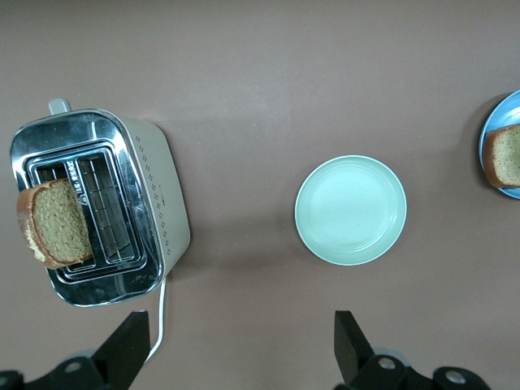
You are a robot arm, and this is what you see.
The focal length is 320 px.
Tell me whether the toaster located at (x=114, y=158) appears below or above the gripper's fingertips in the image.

Above.

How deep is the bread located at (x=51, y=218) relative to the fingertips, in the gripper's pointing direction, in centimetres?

20.9 centimetres.

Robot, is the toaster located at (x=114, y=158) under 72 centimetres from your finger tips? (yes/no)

Yes.

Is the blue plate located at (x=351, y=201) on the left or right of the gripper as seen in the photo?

Right.

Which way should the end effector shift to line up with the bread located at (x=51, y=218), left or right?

Left.

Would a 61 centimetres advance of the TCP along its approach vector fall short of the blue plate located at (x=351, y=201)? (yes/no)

No.

